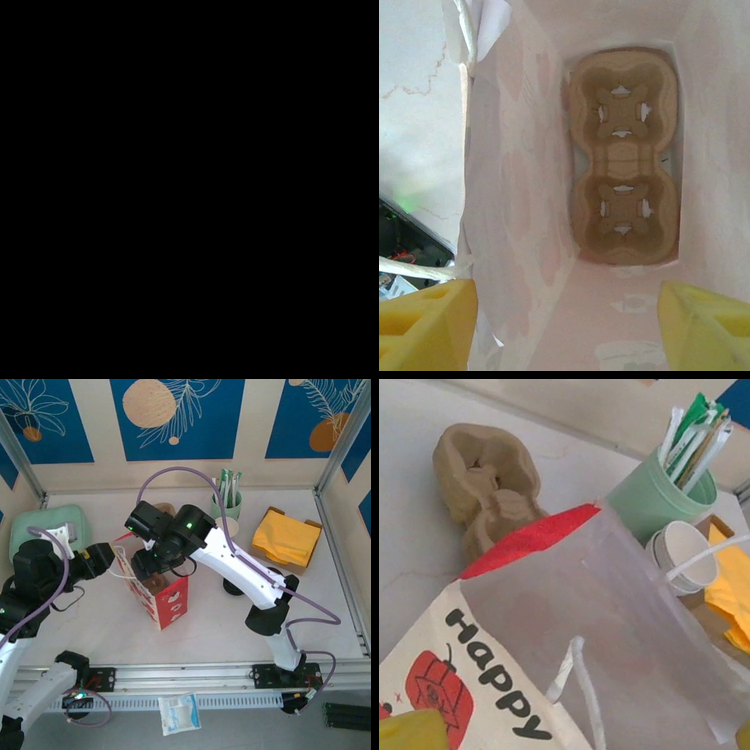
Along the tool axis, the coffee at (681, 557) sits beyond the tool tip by 39.2 cm.
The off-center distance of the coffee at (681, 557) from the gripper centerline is 9.8 cm to the right.
